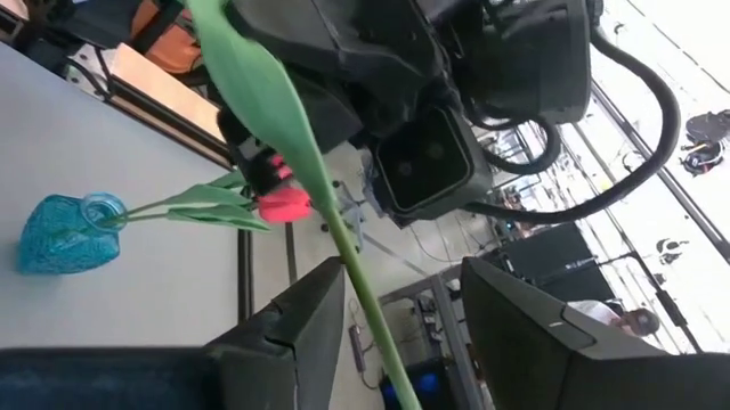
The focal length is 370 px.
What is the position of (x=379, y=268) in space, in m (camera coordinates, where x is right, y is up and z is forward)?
(0.109, -0.538, 3.257)

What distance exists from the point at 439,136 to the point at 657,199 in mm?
4147

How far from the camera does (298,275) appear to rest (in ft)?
7.30

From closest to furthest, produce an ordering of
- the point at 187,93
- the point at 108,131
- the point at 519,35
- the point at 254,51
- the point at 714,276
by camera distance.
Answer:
the point at 254,51 < the point at 519,35 < the point at 108,131 < the point at 187,93 < the point at 714,276

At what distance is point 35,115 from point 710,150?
431.8 centimetres

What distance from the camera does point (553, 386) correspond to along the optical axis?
0.06 meters

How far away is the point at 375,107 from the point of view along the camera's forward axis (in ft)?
0.52

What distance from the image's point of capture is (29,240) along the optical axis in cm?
37.7

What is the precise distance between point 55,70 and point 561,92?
2.100 ft

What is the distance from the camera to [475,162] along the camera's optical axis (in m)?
0.17

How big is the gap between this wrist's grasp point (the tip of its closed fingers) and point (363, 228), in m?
3.19

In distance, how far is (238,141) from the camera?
21.1 cm

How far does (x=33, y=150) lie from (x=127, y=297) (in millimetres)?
213

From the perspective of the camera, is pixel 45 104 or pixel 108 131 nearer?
pixel 45 104

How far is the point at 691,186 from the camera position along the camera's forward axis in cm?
320.2

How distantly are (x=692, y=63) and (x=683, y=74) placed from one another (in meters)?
0.10

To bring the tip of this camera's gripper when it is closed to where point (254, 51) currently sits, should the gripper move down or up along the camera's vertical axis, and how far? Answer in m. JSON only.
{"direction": "up", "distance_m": 0.059}

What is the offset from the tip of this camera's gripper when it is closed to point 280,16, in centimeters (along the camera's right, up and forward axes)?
(-3.7, 7.8, 0.5)

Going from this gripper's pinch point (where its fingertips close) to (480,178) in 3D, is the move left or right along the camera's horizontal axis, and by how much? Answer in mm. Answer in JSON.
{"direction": "right", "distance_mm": 44}

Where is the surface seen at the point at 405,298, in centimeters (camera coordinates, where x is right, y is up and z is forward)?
(31.4, -74.8, 300.7)

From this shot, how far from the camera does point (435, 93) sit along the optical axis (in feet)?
0.53

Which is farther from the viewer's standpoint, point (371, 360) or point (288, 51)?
point (371, 360)

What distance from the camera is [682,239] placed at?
124.90 inches

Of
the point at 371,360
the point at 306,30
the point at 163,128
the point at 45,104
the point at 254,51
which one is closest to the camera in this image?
the point at 254,51

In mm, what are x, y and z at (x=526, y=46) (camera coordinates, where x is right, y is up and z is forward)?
(68, 69, 156)

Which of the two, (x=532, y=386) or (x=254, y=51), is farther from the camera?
(x=254, y=51)

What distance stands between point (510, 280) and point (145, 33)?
1.87 m
